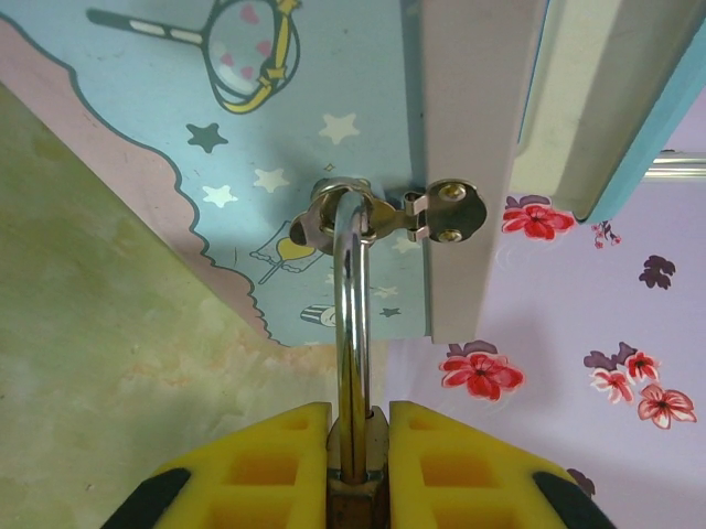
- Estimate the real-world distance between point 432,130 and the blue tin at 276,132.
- 2.5 cm
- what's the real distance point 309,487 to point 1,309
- 7.1 cm
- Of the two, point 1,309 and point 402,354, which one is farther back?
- point 402,354
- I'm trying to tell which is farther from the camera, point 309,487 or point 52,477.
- point 52,477
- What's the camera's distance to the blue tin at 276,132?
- 7.1 cm
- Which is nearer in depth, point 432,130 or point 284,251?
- point 432,130
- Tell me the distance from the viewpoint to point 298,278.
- 11.9 cm
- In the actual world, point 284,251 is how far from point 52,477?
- 7.4 cm
